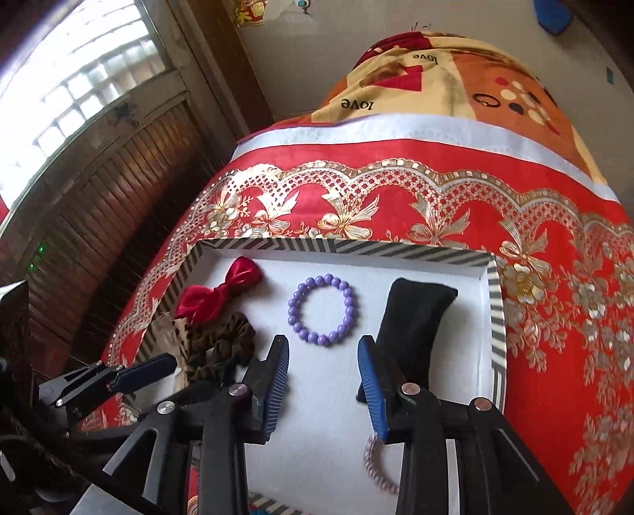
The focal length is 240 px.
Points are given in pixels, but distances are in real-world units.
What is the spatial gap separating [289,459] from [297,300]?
0.145 m

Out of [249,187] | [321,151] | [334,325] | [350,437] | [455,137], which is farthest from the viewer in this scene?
[249,187]

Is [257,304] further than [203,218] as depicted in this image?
No

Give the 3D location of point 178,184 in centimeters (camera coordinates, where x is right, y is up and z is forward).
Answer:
(-34.5, 23.9, 49.6)

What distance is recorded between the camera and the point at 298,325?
0.703 ft

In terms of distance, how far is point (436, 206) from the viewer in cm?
24.3

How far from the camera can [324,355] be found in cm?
19.9

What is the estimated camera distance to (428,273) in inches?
8.37

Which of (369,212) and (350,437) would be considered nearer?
(350,437)

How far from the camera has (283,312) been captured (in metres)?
0.233

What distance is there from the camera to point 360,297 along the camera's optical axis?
0.721 ft

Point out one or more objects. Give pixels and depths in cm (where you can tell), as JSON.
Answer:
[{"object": "purple bead bracelet", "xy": [322, 308]}, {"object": "brown scrunchie", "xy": [222, 340], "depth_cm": 20.5}, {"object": "red bow", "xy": [222, 293], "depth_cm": 23.7}, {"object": "black cushion", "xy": [412, 317], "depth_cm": 16.4}, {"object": "silver braided bracelet", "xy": [377, 463]}]

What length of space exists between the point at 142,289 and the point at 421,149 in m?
0.467

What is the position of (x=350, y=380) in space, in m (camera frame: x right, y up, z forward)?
(0.025, -0.078, 0.181)

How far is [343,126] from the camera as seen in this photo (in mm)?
318

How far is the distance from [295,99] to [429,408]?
783 mm

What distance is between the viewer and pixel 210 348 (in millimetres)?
217

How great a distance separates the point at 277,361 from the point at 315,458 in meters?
0.116
